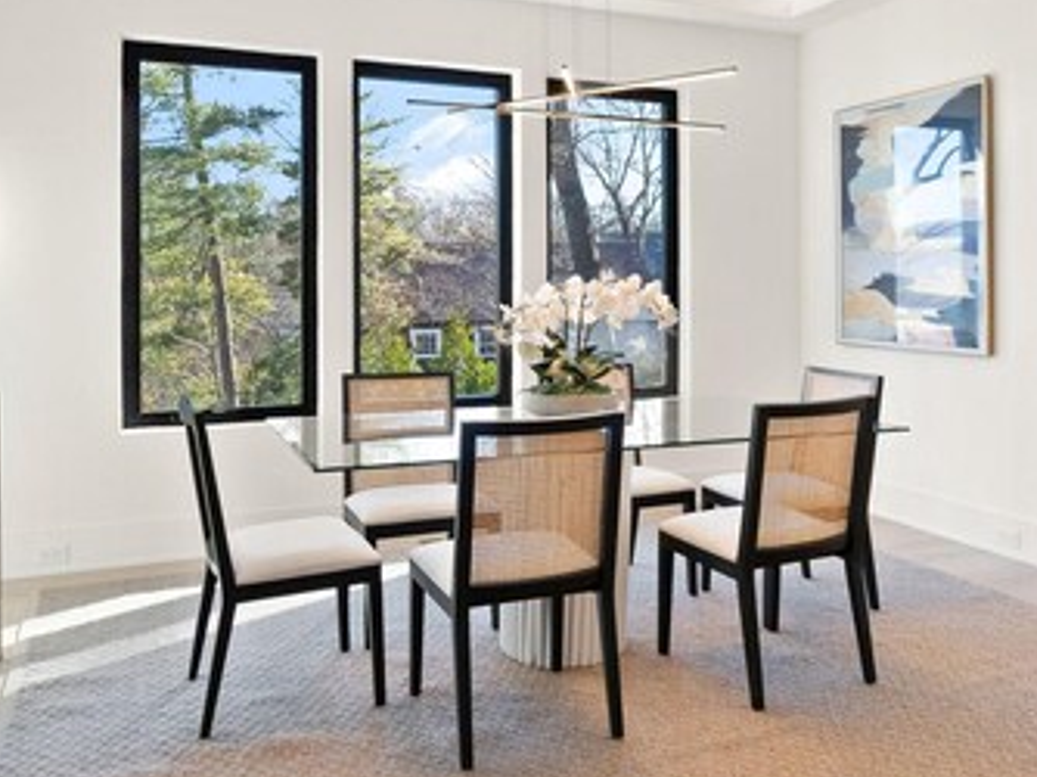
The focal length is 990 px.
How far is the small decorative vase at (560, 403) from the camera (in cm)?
334.0
